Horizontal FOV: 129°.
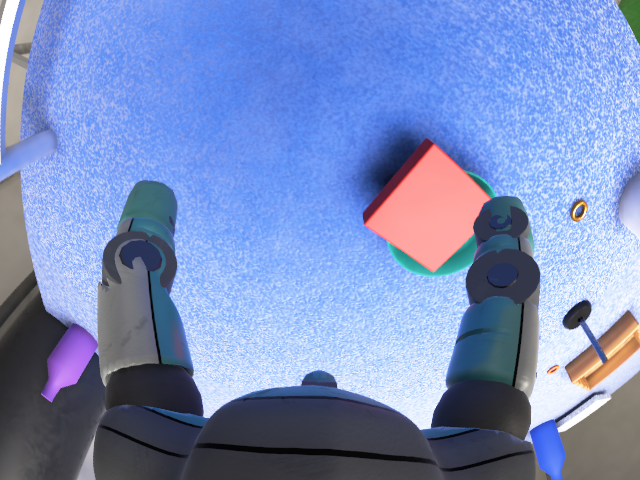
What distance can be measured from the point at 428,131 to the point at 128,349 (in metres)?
0.269

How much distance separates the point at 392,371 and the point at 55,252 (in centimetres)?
65.8

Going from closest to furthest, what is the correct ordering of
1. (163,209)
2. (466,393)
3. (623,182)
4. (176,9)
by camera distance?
(466,393), (163,209), (176,9), (623,182)

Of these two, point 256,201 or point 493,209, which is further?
point 256,201

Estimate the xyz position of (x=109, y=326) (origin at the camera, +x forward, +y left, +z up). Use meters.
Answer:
(0.052, 0.050, -0.020)

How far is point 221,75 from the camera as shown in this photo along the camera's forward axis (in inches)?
8.70

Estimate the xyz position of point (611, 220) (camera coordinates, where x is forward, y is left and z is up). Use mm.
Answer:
(261, -434, 29)

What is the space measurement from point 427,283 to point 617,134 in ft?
1.107

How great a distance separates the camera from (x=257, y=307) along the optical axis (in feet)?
1.241

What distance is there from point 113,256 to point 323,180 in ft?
0.749

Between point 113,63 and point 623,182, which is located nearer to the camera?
point 113,63

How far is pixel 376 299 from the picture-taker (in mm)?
356

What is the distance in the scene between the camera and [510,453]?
1.30 inches

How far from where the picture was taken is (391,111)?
23.3 cm

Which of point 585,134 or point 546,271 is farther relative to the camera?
point 546,271

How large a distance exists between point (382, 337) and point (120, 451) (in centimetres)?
40.4

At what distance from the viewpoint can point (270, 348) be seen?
43.0 cm

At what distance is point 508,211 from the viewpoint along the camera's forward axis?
85mm

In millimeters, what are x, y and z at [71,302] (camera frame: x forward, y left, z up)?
(440, 542, -136)

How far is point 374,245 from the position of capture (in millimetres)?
311

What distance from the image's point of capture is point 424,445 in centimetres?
2.9

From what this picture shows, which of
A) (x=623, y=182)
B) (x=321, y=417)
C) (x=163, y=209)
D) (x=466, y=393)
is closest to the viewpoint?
(x=321, y=417)

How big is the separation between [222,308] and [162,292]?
346 mm
